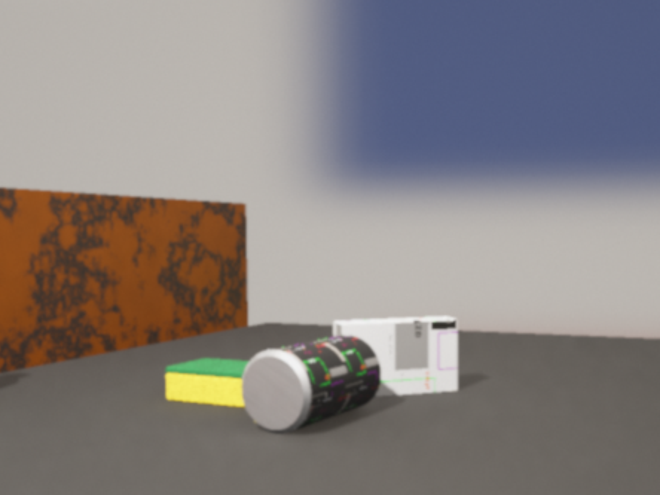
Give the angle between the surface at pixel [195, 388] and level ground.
90 degrees
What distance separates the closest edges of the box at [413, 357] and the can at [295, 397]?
2.6 cm
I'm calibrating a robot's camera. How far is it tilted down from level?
1 degree
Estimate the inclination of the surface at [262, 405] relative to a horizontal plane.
90 degrees
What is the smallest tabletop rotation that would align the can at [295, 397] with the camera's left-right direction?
58 degrees
